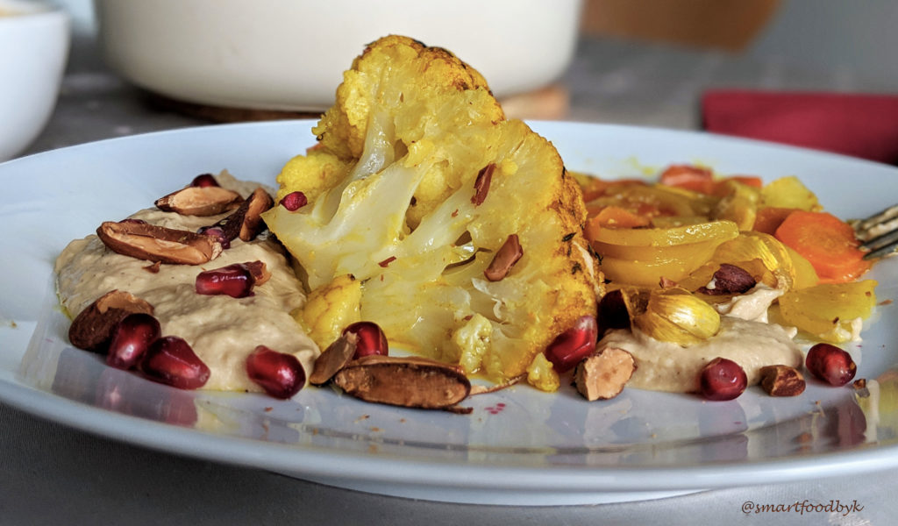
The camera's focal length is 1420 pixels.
> Give me the depth of the hummus at <192, 309>.
1: 8.6 cm
2: 45.4 cm
3: 26.1 cm
4: 15.0 cm
3
> How far from the camera would you say the pomegranate seed at <174, 364> is?
1: 8.6 cm
2: 12.2 cm
3: 17.2 cm
4: 24.2 cm
4
> What's the biggest dimension of the pomegranate seed at <174, 364> (centimeters)?
1.2 cm
> Looking at this photo, is the sliced almond at <404, 381> or the roasted carrot slice at <824, 245> farther from where the picture was taken?
1: the roasted carrot slice
2: the sliced almond
1
> What does the turmeric spiced cauliflower measure across?
1: 4.8 cm
2: 7.3 cm
2
> From this photo, how wide is the pomegranate seed at <174, 364> (centimeters)?
0.8 cm
> What is the longest dimension of the sliced almond at <404, 381>?
1: 4.8 cm
2: 1.2 cm
3: 2.4 cm
4: 0.6 cm
3
> So how far away from us is the turmeric spiced cauliflower in this picture?
1: 54.1 cm
2: 28.2 cm
3: 14.6 cm
4: 104.1 cm
2
